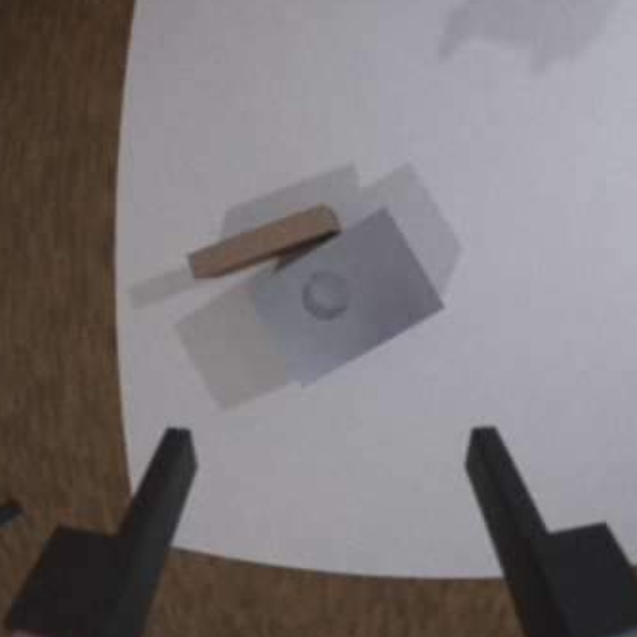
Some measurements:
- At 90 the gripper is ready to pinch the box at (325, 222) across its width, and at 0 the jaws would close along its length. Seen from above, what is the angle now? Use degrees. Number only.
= 18
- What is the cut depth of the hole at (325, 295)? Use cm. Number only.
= 1
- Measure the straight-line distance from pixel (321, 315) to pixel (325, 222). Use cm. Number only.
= 6
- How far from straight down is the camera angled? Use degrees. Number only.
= 12
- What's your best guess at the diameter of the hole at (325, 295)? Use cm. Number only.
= 3
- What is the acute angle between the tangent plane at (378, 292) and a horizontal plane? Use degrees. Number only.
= 0
